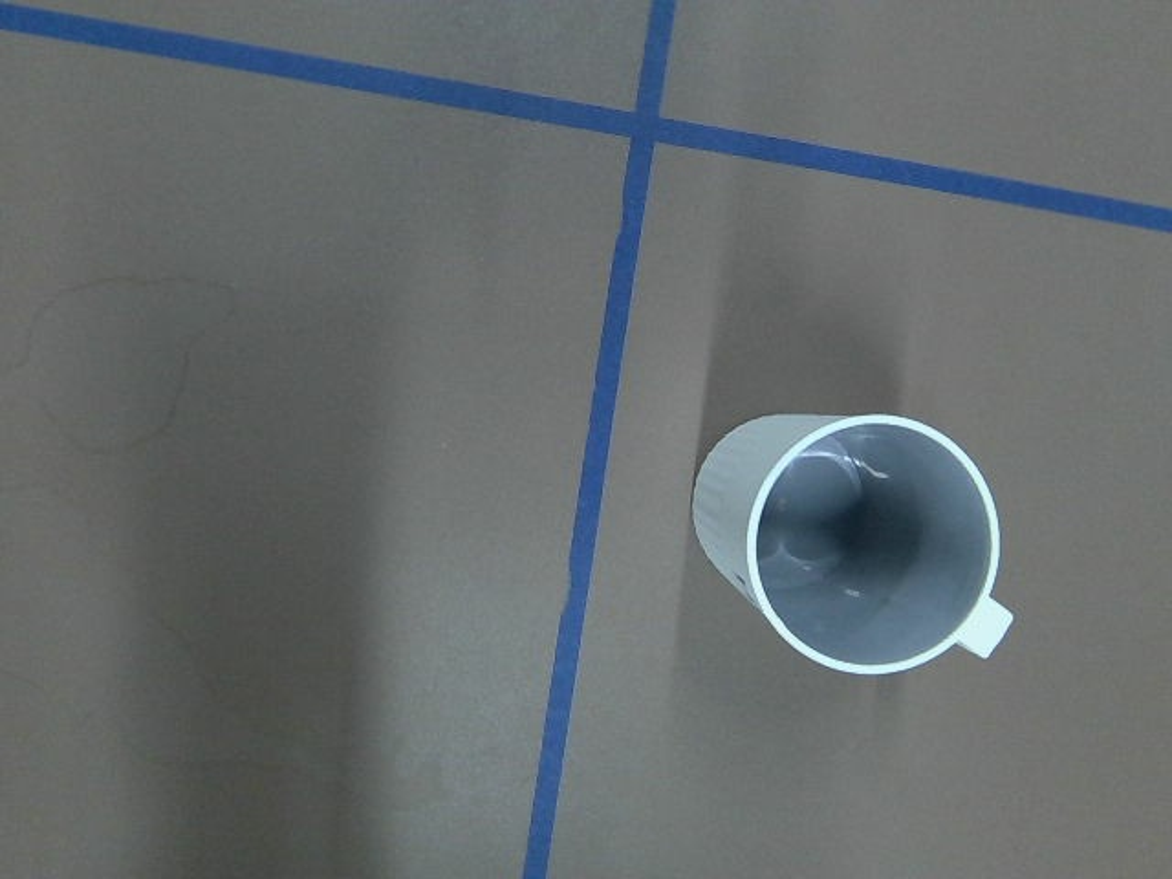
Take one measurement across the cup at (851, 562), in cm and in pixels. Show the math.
True size ≈ 8.7 cm
Opposite edges: (832, 416), (866, 674)
Size in the image = √((866 − 832)² + (674 − 416)²) = 260 px
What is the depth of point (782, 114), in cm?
35.4
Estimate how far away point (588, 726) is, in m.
0.363
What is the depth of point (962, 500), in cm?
29.5
